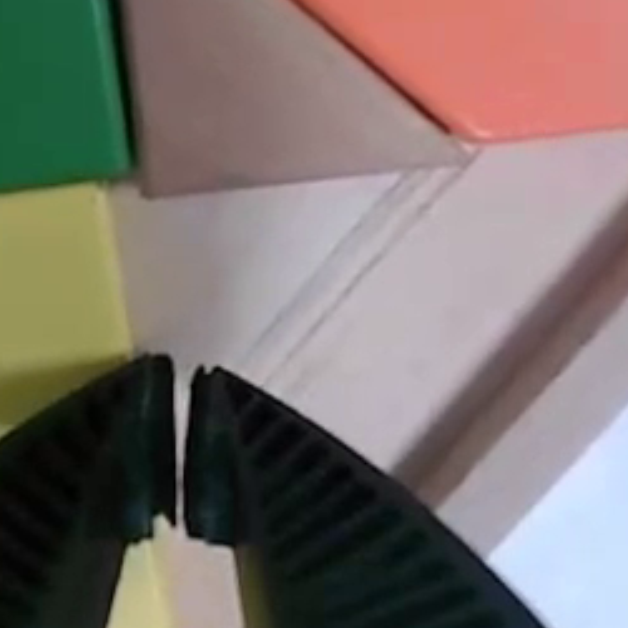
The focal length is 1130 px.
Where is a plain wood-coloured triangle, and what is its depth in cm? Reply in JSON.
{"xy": [249, 94], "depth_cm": 11.6}
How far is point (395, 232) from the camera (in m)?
0.13
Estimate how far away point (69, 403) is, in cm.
11.8
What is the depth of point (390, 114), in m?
0.12
